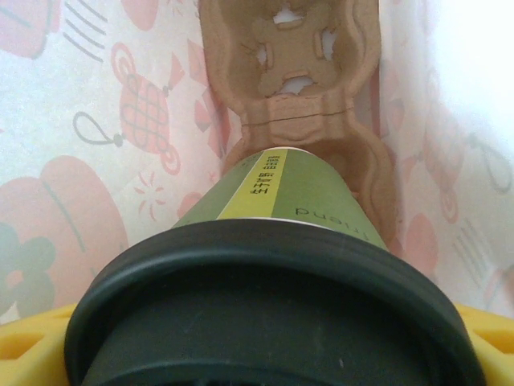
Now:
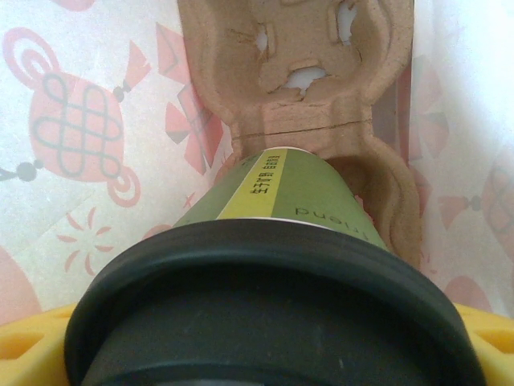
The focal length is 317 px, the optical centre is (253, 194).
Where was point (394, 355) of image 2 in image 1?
on the gripper
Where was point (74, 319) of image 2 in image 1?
on the gripper
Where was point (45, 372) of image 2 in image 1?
on the gripper
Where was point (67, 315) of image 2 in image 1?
on the gripper
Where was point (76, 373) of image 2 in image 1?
on the gripper
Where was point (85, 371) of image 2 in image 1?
on the gripper
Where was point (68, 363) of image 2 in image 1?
on the gripper
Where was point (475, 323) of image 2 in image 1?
on the gripper
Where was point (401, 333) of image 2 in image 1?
on the gripper
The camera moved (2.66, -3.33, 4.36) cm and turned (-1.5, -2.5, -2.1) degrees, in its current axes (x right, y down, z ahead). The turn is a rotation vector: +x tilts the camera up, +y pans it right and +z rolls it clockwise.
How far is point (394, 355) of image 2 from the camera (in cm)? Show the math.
Same point in image 1: it moves with the camera, so can't triangulate
Estimated depth ≈ 5.7 cm
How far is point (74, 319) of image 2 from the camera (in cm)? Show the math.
Same point in image 1: it moves with the camera, so can't triangulate
Estimated depth ≈ 6.7 cm
